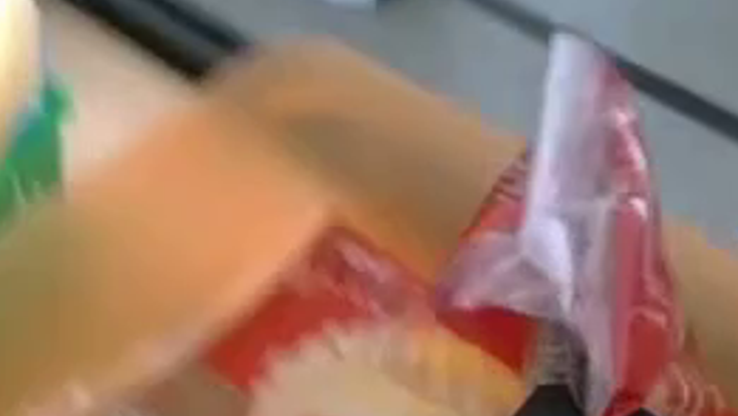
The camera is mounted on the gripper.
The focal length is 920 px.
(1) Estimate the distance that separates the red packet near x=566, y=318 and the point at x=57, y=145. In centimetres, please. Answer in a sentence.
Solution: A string stretched from the red packet near x=566, y=318 to the point at x=57, y=145 would measure 19.7 cm.
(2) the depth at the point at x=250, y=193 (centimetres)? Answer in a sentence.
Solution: The z-distance from the camera to the point at x=250, y=193 is 26.9 cm.
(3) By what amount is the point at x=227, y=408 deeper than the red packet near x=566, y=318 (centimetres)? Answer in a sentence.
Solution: Depth-wise, the point at x=227, y=408 exceeds the red packet near x=566, y=318 by 13.6 cm.
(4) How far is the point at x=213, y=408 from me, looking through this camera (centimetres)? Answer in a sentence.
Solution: From where the picture was taken, the point at x=213, y=408 is about 23.9 cm away.
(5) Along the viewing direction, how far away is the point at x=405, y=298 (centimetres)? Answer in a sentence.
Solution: From the viewpoint of this photo, the point at x=405, y=298 is 26.2 cm away.
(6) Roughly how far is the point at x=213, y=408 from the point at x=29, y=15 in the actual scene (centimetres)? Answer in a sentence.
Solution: The distance from the point at x=213, y=408 to the point at x=29, y=15 is 11.0 cm.
